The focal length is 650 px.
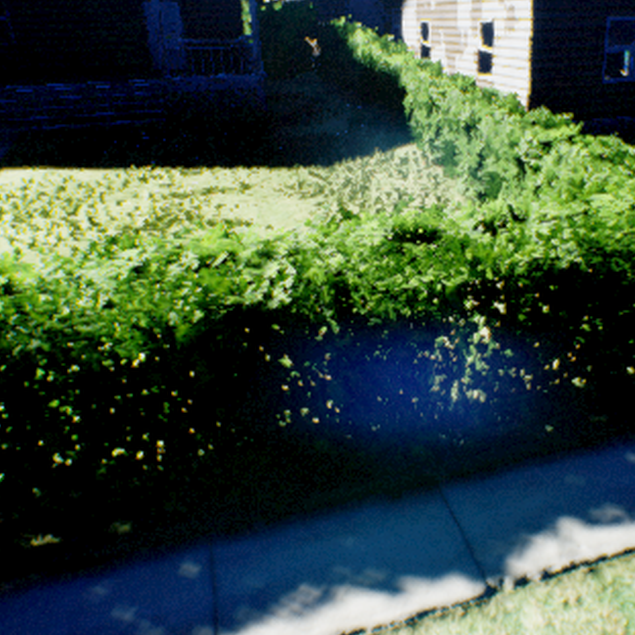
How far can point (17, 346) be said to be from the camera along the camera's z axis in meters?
4.71

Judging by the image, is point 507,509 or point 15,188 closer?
point 507,509

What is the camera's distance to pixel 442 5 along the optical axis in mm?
19480

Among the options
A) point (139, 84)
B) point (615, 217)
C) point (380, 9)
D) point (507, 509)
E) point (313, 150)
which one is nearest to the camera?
point (507, 509)

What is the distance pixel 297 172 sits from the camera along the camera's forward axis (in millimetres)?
14127

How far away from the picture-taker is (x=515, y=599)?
4320 millimetres

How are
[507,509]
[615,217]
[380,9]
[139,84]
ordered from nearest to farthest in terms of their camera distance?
[507,509], [615,217], [139,84], [380,9]

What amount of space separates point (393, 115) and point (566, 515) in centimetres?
1398

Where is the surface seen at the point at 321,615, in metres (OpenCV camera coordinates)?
(0.07, 1.89, 4.44)

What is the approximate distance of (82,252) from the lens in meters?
5.64

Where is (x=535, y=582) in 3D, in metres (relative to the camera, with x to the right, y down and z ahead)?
(1.50, 1.77, 4.41)

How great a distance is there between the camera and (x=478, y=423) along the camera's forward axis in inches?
214

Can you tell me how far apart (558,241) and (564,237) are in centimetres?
15

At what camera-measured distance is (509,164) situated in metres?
10.8

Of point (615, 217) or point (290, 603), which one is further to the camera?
point (615, 217)

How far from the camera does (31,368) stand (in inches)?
186

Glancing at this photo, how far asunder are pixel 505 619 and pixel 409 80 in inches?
552

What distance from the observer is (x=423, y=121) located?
1456 centimetres

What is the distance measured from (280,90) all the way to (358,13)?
8381mm

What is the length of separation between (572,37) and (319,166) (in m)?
7.04

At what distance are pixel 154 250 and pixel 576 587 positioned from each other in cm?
389

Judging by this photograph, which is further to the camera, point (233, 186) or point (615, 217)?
point (233, 186)

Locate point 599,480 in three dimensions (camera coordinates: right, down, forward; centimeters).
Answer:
(232, 132, 520)
